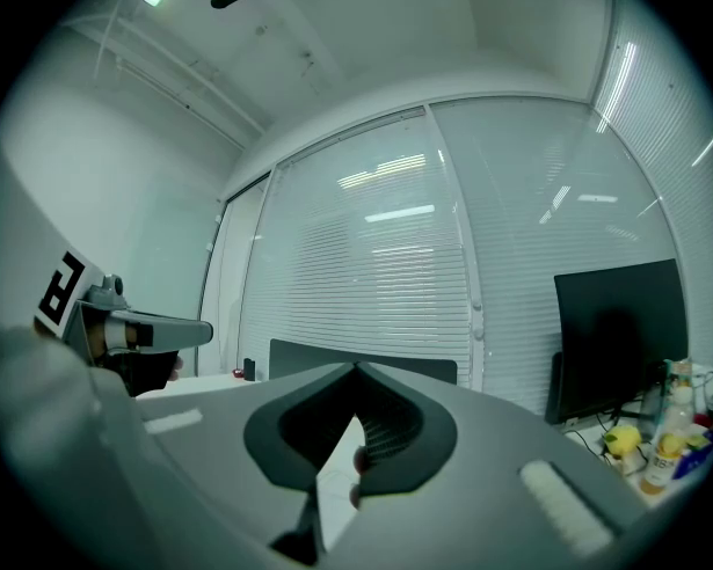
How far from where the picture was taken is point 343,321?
67.0 cm

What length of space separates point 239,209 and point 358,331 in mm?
1855

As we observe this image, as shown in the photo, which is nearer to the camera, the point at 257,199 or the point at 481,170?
the point at 481,170

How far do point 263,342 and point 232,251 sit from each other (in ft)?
3.641

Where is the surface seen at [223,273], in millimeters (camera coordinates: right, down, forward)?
(-1309, -97, 1476)

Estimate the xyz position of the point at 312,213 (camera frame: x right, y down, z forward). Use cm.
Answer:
(-23.9, -38.4, 88.6)

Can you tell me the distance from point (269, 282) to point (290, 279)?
0.555 ft

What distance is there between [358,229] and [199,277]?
1.727m

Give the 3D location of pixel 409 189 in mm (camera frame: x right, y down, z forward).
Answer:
(225, -404, 661)

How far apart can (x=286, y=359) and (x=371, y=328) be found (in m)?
0.412

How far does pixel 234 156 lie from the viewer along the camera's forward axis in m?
1.646

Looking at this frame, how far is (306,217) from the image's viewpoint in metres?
0.899

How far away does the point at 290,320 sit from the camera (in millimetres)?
792

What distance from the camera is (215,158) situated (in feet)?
4.666

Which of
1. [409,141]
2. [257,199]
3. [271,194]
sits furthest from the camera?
[257,199]

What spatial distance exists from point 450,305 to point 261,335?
91.0 cm

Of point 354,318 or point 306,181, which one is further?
point 306,181

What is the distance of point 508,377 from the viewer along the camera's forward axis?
0.392 metres

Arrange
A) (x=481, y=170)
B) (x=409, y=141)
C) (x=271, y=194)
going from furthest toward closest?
(x=271, y=194)
(x=409, y=141)
(x=481, y=170)

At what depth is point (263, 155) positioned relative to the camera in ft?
4.465

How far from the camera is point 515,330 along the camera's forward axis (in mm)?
412

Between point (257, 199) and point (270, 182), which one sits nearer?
point (270, 182)

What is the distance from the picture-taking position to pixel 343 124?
930 millimetres
